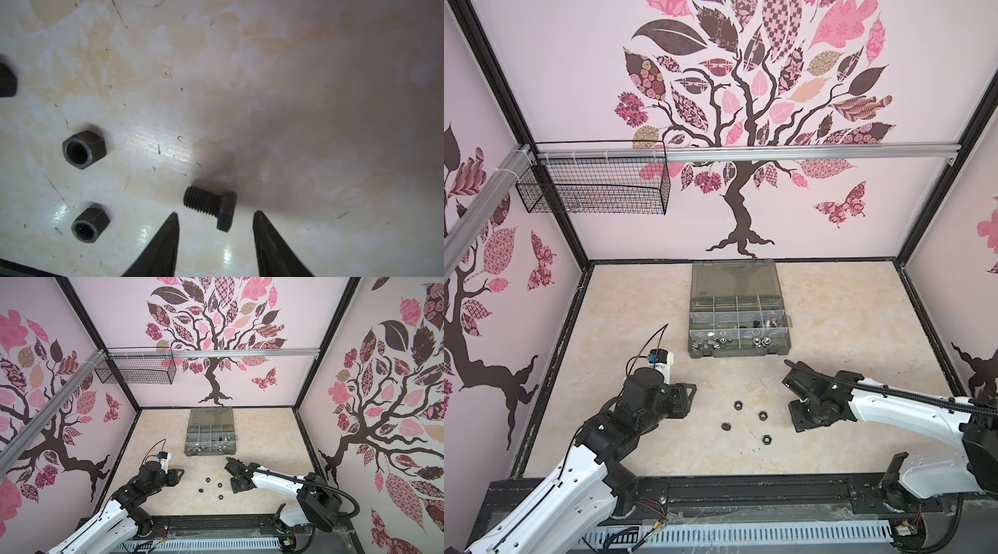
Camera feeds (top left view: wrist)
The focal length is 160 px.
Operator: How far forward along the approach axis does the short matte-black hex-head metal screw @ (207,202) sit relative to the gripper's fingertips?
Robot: 0.6 centimetres
